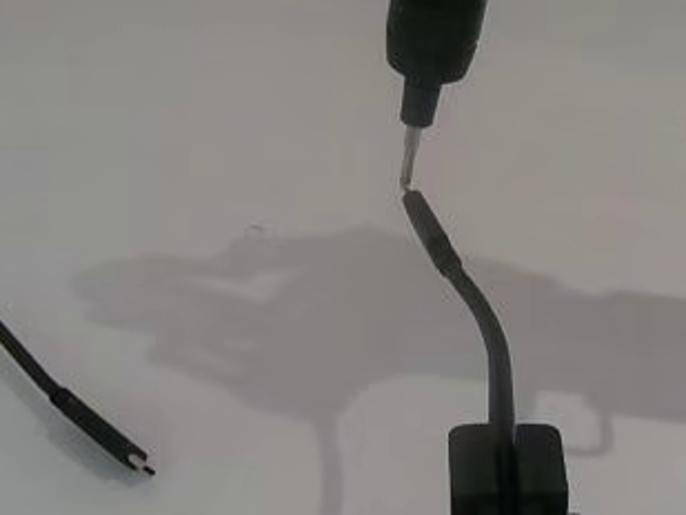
Q1. What's the camera's distance to the surface at [216, 136]? Reply in plain English.
A1. From where the picture was taken, the surface at [216, 136] is about 435 mm away.

Q2. Looking at this photo, is the surface at [149, 307] or the surface at [58, 436] farther from where the picture was taken? Reply in plain English.
A2. Checking the surface at [149, 307] against the surface at [58, 436], the farther from the camera turns out to be the surface at [149, 307].

Q3. Between the surface at [667, 511] and the surface at [271, 431], what's the distance? Reply in plain English.
A3. Measured point to point, the surface at [667, 511] and the surface at [271, 431] are 126 mm apart.

Q4. depth of the surface at [658, 314]
Reply in plain English.
A4. The surface at [658, 314] is at a depth of 311 mm.

Q5. Distance from camera: which is greater, the surface at [271, 431] or the surface at [163, 280]? Reply in plain English.
A5. In terms of distance to the camera, between the surface at [271, 431] and the surface at [163, 280] the larger belongs to the surface at [163, 280].

Q6. Please verify whether the lens is less than 100 mm from the surface at [667, 511]. (Y/N)
A6. N

